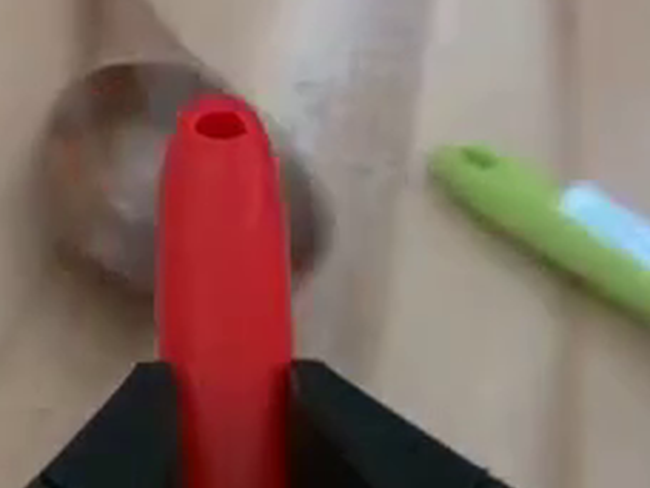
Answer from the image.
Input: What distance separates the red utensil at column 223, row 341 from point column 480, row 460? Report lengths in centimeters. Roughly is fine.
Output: 10 centimeters or so.
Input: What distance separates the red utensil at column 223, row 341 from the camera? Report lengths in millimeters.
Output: The camera is 109 millimeters from the red utensil at column 223, row 341.
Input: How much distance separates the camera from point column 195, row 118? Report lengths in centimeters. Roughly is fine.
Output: Approximately 13 centimeters.
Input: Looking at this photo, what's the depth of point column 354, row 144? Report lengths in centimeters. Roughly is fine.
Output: It's about 24 centimeters away.
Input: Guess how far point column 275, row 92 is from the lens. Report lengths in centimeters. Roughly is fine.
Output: 24 centimeters from the camera.
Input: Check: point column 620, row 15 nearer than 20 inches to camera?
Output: Yes.
